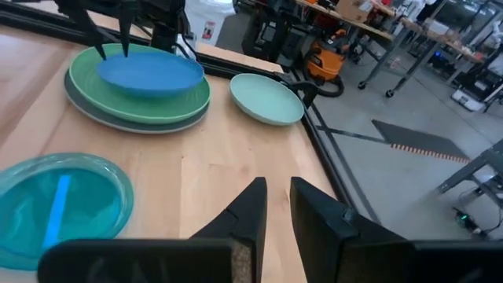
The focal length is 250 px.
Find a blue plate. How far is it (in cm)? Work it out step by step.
Location: (151, 74)
Edges: (98, 74), (203, 74)
Size in pixels = 203 - 98 = 105 px
Real size ≈ 19.1 cm
Depth = focal length · real size / size in pixels = 250 · 19.1 / 105 = 45.5 cm
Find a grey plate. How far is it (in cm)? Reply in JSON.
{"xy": [100, 116], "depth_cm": 39.8}
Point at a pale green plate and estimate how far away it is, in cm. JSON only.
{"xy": [168, 109], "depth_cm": 47.5}
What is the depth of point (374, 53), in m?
3.720
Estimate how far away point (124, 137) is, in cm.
41.0
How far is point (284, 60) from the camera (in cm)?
304.8
